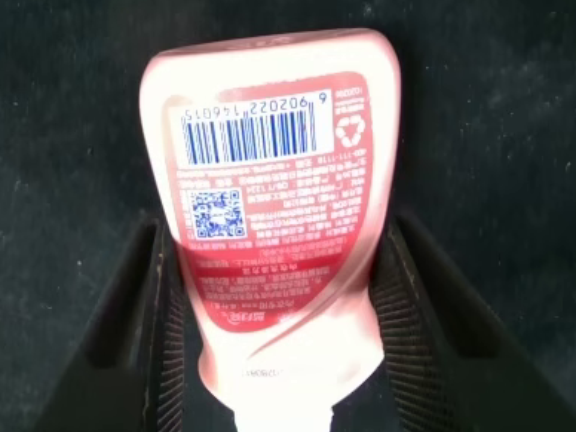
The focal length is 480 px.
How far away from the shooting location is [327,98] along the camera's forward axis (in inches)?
3.55

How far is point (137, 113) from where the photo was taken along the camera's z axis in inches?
4.56

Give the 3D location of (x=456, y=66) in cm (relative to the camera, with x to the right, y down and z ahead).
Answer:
(4.0, -3.6, 12.1)

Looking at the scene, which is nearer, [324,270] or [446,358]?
[446,358]

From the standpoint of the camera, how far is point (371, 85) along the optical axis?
0.301ft

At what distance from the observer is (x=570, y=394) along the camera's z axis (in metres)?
0.17

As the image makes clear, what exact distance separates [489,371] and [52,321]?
0.387ft

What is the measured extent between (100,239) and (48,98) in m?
0.04

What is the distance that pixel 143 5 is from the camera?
0.11 m

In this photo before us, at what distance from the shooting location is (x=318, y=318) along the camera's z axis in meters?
0.11

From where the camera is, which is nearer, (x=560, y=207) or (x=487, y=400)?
(x=487, y=400)

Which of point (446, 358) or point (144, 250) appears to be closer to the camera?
point (446, 358)

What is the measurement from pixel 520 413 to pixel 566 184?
8.6cm

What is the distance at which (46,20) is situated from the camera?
0.344 ft

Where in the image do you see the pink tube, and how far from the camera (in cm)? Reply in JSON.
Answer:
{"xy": [272, 248], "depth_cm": 10.0}

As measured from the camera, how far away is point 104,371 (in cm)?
7.3

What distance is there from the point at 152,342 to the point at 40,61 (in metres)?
0.07

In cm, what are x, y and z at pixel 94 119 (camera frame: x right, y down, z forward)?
(-4.8, -2.4, 11.5)
